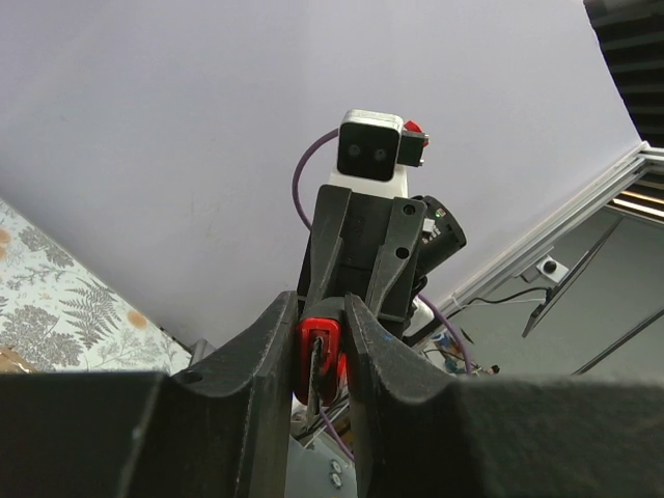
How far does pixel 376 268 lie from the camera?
234mm

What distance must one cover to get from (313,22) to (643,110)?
2760 mm

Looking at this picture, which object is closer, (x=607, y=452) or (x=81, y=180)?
(x=607, y=452)

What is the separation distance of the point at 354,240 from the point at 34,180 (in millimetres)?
665

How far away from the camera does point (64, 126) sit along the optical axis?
0.66 meters

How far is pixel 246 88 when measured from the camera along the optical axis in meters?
0.67

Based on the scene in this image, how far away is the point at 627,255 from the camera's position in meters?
3.14

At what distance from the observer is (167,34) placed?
0.63 meters

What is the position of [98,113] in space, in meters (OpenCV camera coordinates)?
(-0.370, -0.228, 0.660)

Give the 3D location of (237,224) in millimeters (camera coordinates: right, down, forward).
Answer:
(-160, -52, 752)

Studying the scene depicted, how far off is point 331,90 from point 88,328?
538 mm

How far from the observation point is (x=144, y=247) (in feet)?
2.44

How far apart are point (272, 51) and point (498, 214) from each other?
522 mm

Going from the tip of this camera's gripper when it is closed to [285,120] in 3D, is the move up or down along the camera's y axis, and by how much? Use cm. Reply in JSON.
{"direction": "up", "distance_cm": 24.3}

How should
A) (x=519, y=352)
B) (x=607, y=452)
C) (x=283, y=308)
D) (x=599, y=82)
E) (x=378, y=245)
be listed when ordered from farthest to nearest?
(x=519, y=352)
(x=599, y=82)
(x=378, y=245)
(x=283, y=308)
(x=607, y=452)

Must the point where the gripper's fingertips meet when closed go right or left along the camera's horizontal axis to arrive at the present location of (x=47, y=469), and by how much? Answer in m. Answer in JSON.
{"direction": "left", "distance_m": 0.019}

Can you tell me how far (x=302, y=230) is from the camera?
77.1cm

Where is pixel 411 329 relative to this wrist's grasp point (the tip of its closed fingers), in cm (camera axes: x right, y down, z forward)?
(12.8, 9.3, 43.9)

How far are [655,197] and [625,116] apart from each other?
3.01 meters

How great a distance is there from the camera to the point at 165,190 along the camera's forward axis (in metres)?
0.71

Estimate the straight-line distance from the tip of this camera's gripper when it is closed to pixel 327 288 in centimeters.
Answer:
6.8

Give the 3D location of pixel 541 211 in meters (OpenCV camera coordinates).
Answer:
(0.440, -0.084, 0.819)

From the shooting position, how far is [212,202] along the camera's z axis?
0.73 m

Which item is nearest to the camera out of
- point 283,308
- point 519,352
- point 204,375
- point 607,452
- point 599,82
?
point 607,452

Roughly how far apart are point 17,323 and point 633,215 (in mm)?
3975

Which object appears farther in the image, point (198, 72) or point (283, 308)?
point (198, 72)
